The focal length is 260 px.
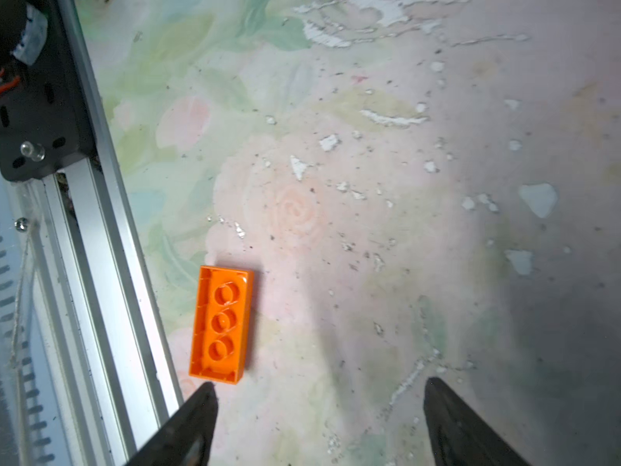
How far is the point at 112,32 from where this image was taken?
0.20m

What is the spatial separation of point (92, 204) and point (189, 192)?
7.6cm

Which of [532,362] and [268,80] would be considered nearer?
[532,362]

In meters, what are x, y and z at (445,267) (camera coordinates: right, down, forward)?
(0.080, 0.019, 0.153)

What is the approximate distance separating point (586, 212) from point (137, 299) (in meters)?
0.28

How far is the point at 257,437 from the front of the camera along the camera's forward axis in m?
0.17

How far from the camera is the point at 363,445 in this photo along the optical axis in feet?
0.51

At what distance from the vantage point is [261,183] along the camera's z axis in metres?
0.17

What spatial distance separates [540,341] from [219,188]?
0.699 ft

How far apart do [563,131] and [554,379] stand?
0.13 m

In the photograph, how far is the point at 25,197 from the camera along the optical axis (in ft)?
0.66

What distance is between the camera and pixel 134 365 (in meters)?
0.18

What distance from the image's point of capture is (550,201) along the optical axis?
147 millimetres

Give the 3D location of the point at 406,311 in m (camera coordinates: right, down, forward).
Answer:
(0.058, 0.045, 0.155)

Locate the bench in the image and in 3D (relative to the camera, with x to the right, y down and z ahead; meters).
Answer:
(422, 242), at (0.068, 0.005, 0.156)

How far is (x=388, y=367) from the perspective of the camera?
0.15 m

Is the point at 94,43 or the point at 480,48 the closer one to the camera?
the point at 480,48
